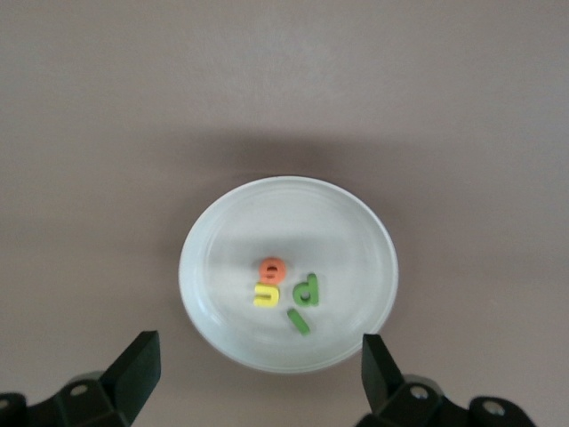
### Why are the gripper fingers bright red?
They aren't red; they're black.

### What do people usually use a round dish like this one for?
Serving food

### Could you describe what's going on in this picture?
A round white plate holding a few small, colourful letter-shaped pieces sits on a plain, light greyish-beige surface. Two dark gripper fingers reach in from the bottom corners of the view.

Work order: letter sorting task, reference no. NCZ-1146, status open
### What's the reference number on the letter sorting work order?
The reference number is NCZ-1146.

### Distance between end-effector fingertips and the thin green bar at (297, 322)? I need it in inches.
7.4

